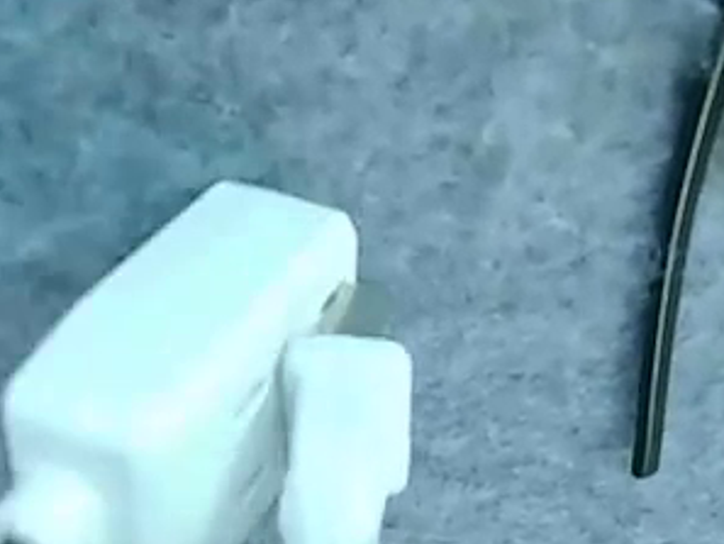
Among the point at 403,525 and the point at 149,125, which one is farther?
the point at 403,525

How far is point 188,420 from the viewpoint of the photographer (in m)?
0.114

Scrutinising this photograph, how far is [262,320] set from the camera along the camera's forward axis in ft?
0.402

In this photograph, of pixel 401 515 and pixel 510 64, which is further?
pixel 401 515

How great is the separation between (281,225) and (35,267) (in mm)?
34

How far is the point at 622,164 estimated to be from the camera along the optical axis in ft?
0.478

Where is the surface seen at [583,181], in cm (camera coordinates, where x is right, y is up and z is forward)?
(2.9, 1.2, 14.6)

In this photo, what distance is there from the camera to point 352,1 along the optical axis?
13.0cm

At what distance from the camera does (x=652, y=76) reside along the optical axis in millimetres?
140

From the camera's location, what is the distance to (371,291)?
147 millimetres

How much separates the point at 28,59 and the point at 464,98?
0.051 m

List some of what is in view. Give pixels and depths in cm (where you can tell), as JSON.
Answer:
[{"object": "white outlet socket", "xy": [184, 393], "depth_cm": 11.4}, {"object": "white two-prong plug", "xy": [337, 464]}]

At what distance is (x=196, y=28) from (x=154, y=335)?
0.036m

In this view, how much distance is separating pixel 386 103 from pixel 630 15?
0.031 metres

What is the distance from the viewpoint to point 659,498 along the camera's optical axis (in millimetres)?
178

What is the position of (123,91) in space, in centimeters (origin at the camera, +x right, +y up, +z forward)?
(-2.8, 2.1, 13.2)

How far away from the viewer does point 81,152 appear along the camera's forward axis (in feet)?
0.444
